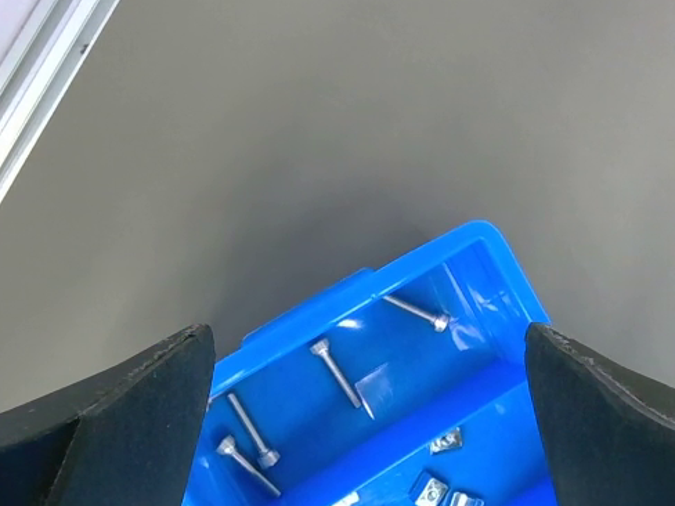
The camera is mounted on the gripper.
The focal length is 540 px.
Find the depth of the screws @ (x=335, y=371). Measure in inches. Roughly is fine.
13 in
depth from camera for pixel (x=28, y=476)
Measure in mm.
71 mm
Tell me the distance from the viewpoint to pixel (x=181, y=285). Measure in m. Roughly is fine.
0.33 m
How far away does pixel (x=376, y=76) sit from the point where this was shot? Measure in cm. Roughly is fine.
35 cm
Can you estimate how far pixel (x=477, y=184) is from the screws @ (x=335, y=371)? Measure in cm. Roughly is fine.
15 cm
